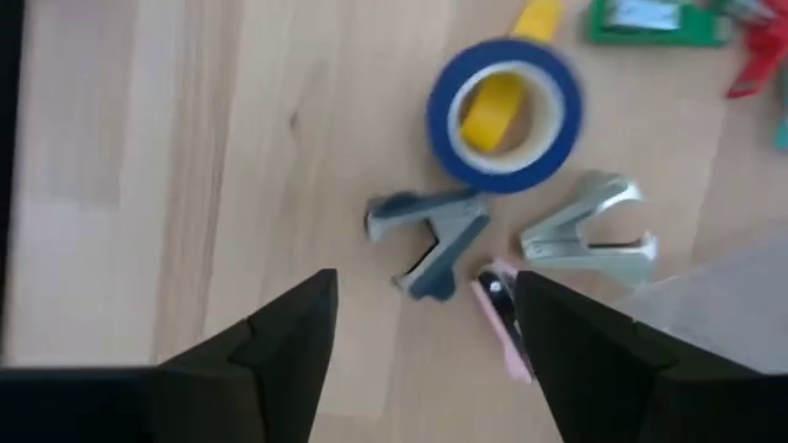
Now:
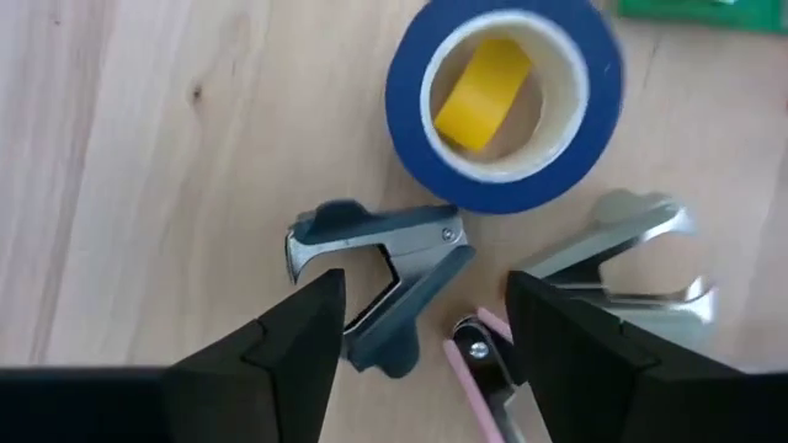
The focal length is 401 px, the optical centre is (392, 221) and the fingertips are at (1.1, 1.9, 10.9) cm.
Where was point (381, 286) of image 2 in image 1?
[428, 244]
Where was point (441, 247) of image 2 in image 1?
[467, 217]
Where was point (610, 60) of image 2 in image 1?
[574, 93]
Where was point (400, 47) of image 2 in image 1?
[435, 87]
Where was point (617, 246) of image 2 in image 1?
[588, 211]
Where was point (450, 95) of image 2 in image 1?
[468, 113]
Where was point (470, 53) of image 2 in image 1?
[482, 86]
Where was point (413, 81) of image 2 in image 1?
[443, 110]
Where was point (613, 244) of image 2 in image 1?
[585, 210]
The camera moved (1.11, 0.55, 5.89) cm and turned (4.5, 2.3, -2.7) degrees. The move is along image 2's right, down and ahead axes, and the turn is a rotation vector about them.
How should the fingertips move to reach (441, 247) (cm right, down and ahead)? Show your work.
Match in image 1: (467, 217)
Lens distortion: small
Corrected for the turn = (467, 217) rotated by (-4.5, -2.3, 2.7) degrees = (450, 252)
Parallax in x = 450 - 441 = 9 px, too small to triangulate
Depth ≈ 11.9 cm
Right of the camera = (x - centre x) * depth / focal length = (441 - 392) * 11.9 / 401 = 1.5 cm
Down from the camera = (y - centre y) * depth / focal length = (247 - 221) * 11.9 / 401 = 0.8 cm
From the fingertips = (right, down, depth) - fingertips = (1.5, 0.8, 11.9) - (1.1, 1.9, 10.9) = (0.4, -1.1, 1.0) cm
Is that point where the fingertips would close? maybe
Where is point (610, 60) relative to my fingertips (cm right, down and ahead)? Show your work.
Match in image 1: (574, 93)
Lens distortion: small
Corrected for the turn = (574, 93) rotated by (-4.5, -2.3, 2.7) degrees = (556, 137)
Parallax in y = 137 - 60 = 77 px
Pixels from centre = 137 - 221 = -84 px
Depth = (focal length * move down - pixels from centre * move ahead) / parallax = (401 * 0.55 - (-84) * 5.89) / 77 = (220.55 - (-494.76)) / 77 = 715.31 / 77 = 9.3 cm
Right of the camera = (x - centre x) * depth / focal length = (610 - 392) * 9.3 / 401 = 5.1 cm
Down from the camera = (y - centre y) * depth / focal length = (60 - 221) * 9.3 / 401 = -3.7 cm
From the fingertips = (right, down, depth) - fingertips = (5.1, -3.7, 9.3) - (1.1, 1.9, 10.9) = (4.0, -5.6, -1.6) cm
Is that point where the fingertips would close? no
